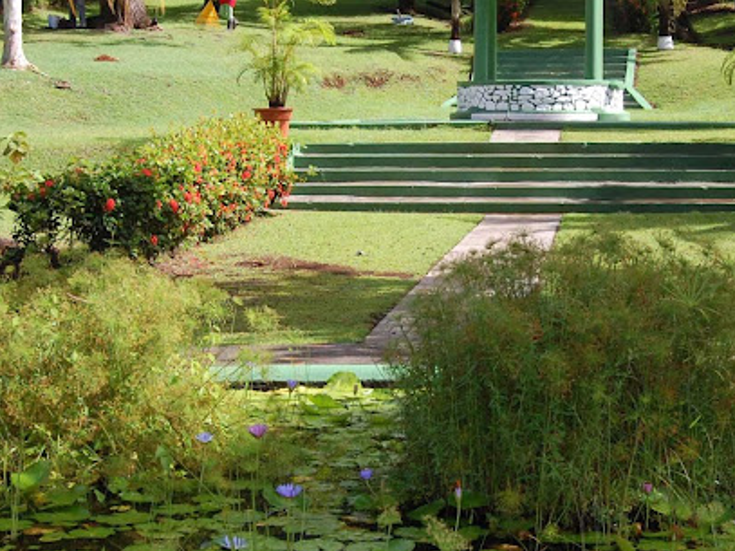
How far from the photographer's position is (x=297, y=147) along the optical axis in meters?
16.9

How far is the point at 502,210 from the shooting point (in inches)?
576

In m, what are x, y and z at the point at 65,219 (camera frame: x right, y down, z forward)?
(-2.56, -0.48, 11.35)

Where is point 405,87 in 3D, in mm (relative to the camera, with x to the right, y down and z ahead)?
(748, -3685, 25763)

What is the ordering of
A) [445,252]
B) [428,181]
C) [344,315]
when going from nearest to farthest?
[344,315] < [445,252] < [428,181]

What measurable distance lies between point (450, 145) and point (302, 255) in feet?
18.6

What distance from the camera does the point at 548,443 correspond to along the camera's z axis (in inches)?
167

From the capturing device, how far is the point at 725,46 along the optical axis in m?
29.4

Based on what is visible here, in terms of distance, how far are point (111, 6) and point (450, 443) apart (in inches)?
994

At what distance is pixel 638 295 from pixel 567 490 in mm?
756

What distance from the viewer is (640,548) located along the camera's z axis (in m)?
4.20

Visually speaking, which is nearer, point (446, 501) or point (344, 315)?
point (446, 501)

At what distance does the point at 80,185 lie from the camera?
10424mm

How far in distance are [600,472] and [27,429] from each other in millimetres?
2073

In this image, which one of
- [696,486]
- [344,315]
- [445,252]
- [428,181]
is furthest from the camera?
[428,181]

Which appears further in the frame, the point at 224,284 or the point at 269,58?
the point at 269,58

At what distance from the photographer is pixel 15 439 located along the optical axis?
4.88m

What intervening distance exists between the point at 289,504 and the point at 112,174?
22.4 feet

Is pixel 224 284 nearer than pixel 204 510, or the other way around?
pixel 204 510

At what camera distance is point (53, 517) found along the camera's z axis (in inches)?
179

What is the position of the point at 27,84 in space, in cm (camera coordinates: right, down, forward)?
(-559, -316, 2211)

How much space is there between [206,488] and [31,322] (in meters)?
0.88

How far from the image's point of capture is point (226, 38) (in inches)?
1156
